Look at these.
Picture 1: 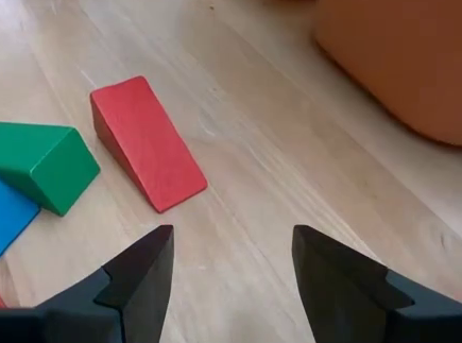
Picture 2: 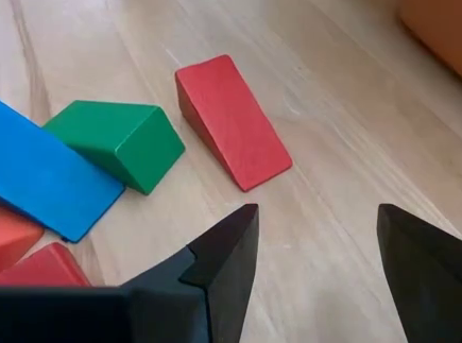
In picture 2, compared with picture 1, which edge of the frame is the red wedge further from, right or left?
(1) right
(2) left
2
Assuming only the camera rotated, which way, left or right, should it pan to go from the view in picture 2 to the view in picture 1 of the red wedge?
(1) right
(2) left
1
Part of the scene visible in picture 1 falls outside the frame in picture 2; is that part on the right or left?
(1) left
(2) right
2
